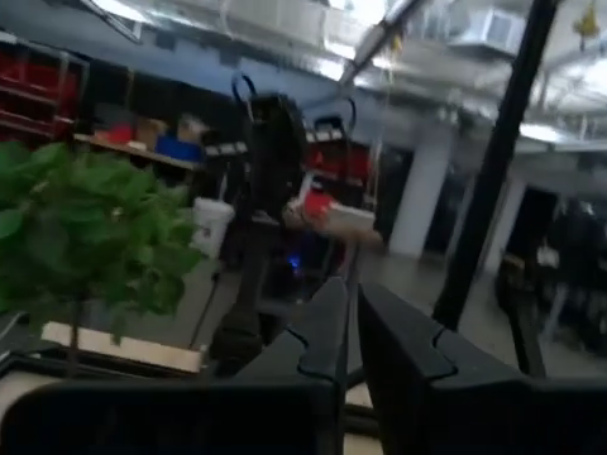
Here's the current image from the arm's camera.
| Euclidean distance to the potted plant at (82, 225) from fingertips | 289 mm |
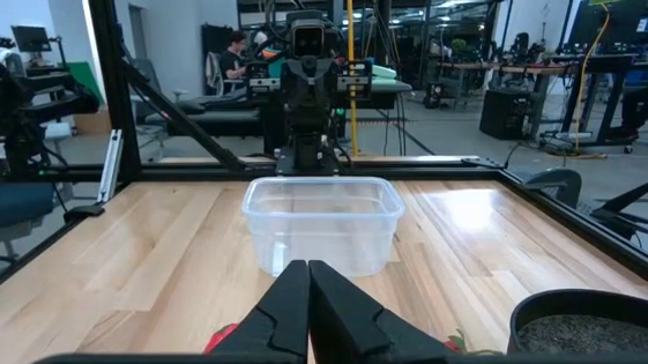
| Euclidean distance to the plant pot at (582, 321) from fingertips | 214 mm |
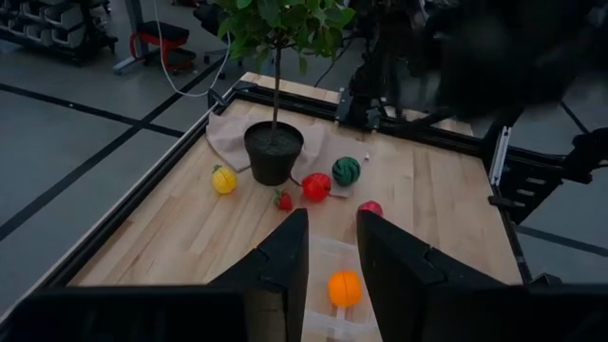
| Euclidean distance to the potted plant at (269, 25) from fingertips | 355 mm |
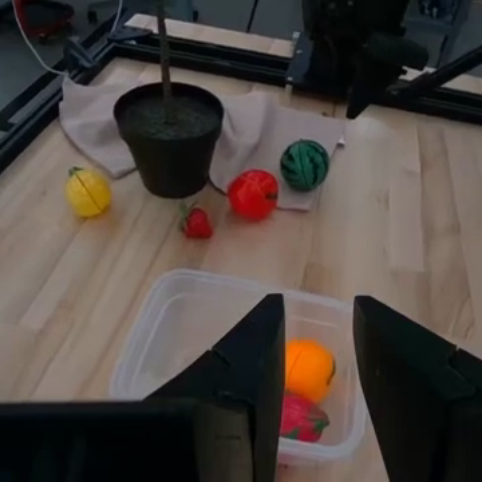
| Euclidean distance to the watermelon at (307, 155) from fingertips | 435 mm |
